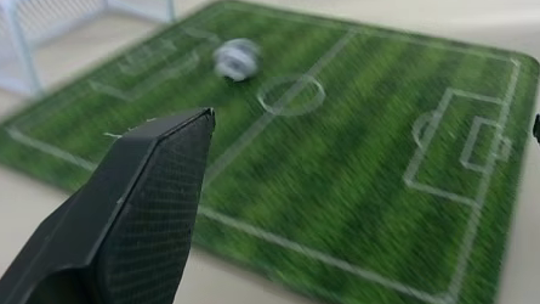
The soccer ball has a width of 1 inch.
